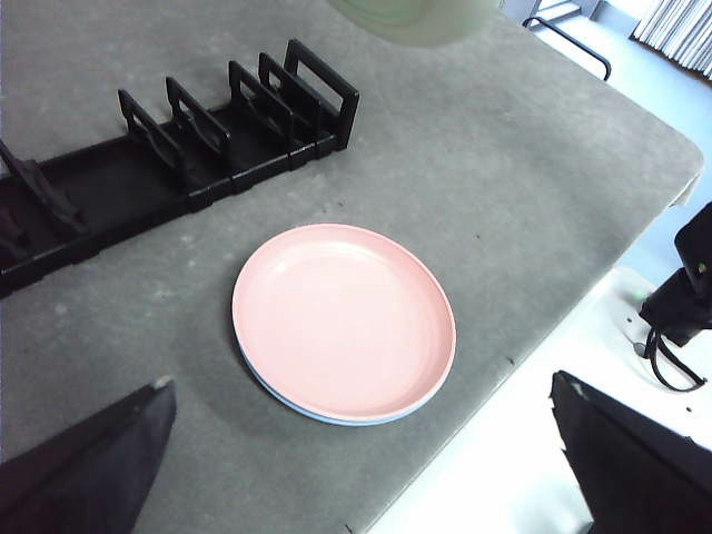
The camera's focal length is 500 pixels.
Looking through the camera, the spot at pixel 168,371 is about 16.3 inches away.
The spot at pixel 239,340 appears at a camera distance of 16.3 inches.
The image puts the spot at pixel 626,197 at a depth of 28.3 inches.
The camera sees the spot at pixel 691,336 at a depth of 21.8 inches.
